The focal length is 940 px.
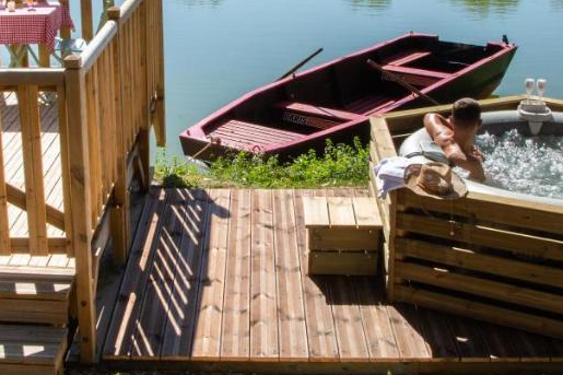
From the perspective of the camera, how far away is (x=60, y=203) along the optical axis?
20.2 ft

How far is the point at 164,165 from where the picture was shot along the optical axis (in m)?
10.1

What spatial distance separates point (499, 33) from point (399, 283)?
14497mm

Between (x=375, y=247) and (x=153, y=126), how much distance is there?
2.98m

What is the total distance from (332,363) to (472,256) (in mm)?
1220

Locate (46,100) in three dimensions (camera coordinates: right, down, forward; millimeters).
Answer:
(-2201, -818, 8600)

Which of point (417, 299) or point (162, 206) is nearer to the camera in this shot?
point (417, 299)

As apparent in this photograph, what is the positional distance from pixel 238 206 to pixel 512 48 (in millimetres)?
7282

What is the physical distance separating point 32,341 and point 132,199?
10.3ft

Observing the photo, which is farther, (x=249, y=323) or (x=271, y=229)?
(x=271, y=229)

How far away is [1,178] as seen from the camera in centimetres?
525

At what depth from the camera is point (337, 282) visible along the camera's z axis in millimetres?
6799

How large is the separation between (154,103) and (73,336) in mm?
3363

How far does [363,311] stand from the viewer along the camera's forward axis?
21.0 feet

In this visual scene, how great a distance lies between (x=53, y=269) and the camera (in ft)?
17.7

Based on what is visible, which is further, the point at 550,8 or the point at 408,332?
the point at 550,8

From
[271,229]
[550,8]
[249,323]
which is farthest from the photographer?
[550,8]

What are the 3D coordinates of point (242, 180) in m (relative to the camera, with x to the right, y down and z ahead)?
(-0.40, -0.07, 9.46)

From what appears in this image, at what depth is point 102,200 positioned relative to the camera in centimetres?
617

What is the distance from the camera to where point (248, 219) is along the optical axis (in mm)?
7800

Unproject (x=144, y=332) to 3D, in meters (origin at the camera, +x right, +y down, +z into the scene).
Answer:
(-0.87, 0.92, 5.95)

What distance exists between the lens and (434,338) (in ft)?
20.0

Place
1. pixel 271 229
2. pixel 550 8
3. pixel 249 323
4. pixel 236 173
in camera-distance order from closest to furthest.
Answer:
1. pixel 249 323
2. pixel 271 229
3. pixel 236 173
4. pixel 550 8
